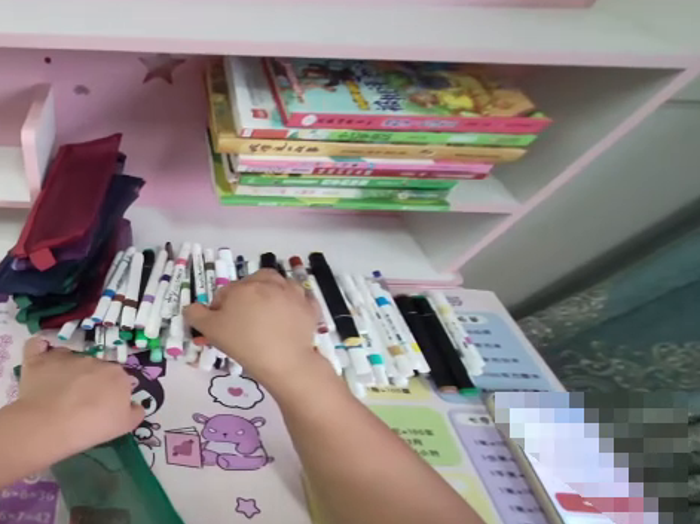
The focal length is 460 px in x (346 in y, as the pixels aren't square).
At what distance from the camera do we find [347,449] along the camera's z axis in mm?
314

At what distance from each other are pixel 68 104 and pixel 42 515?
55.8 cm

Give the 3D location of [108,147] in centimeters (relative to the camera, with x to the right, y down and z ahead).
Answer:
(-23.1, -17.2, 47.1)

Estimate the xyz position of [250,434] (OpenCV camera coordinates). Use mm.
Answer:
(-69, 198, 404)

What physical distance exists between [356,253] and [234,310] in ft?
1.092

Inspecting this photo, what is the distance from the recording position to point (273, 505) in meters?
0.359

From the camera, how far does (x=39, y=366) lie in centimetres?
26.7

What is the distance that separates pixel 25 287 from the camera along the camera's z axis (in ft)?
1.155

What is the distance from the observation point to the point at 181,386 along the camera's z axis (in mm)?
413

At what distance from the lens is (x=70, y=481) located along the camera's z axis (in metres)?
0.292

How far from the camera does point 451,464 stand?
0.471 meters

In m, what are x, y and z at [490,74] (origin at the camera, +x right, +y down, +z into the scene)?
(0.103, -0.217, 0.575)

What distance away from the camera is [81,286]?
394 millimetres

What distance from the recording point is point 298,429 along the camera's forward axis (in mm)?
324

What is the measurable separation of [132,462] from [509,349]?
0.432 metres

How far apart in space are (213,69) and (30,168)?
230 millimetres
